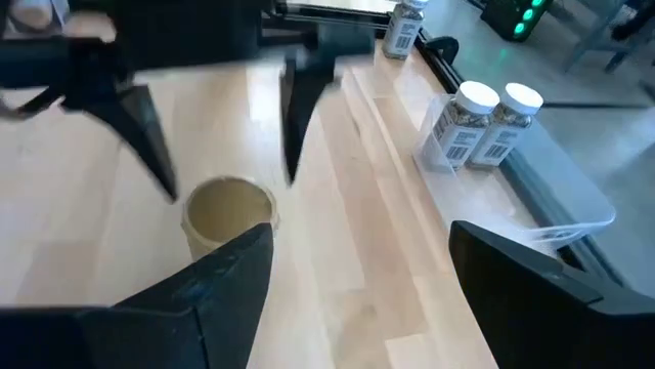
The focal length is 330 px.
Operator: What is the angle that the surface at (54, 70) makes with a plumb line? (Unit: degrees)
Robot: 26 deg.
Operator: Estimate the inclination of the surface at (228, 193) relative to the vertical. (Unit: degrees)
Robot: 18 deg.
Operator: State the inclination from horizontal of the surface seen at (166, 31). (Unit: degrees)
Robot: 86 deg.
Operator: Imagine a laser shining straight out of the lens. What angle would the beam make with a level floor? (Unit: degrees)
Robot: 49 deg.
